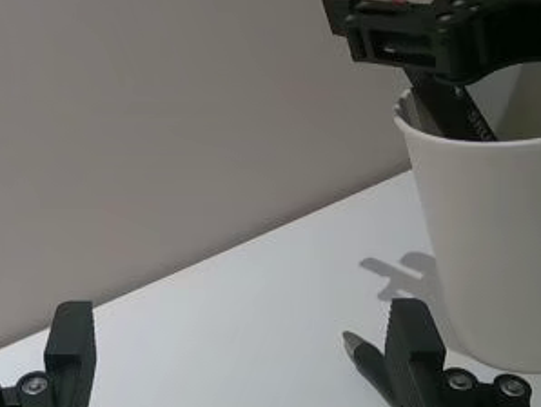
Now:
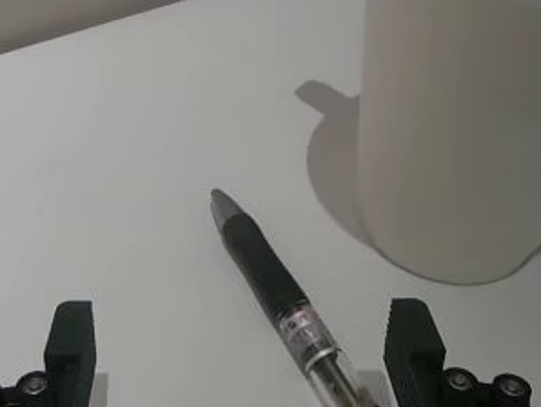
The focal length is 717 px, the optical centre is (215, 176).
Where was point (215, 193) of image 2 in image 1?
[345, 334]
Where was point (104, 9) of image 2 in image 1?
[250, 228]
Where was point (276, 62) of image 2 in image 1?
[382, 244]
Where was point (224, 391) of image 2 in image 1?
out of view
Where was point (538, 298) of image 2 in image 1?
out of view
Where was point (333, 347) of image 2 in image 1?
out of view
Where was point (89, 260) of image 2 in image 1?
[260, 390]
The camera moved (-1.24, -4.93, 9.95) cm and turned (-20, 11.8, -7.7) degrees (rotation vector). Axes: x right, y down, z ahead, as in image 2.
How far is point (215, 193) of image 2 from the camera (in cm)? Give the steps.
In image 1: (345, 334)
Lens distortion: small
Without the rotation = (345, 334) rotated by (20, -11.8, 7.7) degrees = (189, 86)
Shift in y = 86 - 193 = -107 px
Pixels from centre = 86 - 176 = -90 px
Depth = (focal length * move down - pixels from centre * move ahead) / shift = (717 * (-4.93) - (-90) * 9.95) / (-107) = (-3534.81 - (-895.5)) / (-107) = -2639.31 / (-107) = 24.7 cm
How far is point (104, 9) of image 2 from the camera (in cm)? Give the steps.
In image 1: (250, 228)
Lens distortion: small
Without the rotation = (250, 228) rotated by (20, -11.8, 7.7) degrees = (109, -35)
Shift in y = -35 - 9 = -44 px
Pixels from centre = -35 - 176 = -211 px
Depth = (focal length * move down - pixels from centre * move ahead) / shift = (717 * (-4.93) - (-211) * 9.95) / (-44) = (-3534.81 - (-2099.45)) / (-44) = -1435.36 / (-44) = 32.6 cm
